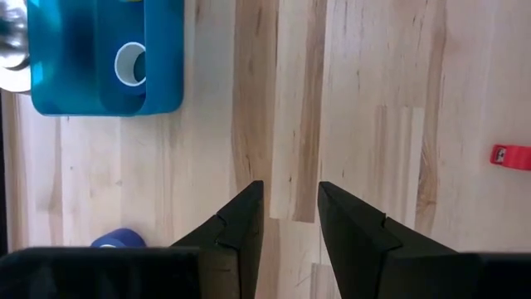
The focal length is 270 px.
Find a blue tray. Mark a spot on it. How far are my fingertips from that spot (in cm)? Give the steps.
Where the fingertips would meet: pixel (292, 199), depth ≈ 11.0 cm
Blue tray: pixel (80, 30), depth ≈ 28.9 cm
Ahead = object depth - fingertip depth = 28.9 - 11.0 = 17.9 cm
Right of the fingertips ≈ -21.4 cm
Down from the fingertips ≈ -15.1 cm
Straight-line distance = √(ahead² + right² + down²) = √(17.9² + (-21.4)² + (-15.1)²) = 31.7 cm
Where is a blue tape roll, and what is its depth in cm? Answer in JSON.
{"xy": [122, 237], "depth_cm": 29.6}
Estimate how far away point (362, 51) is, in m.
0.238
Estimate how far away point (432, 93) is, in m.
0.226
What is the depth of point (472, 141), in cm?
22.1
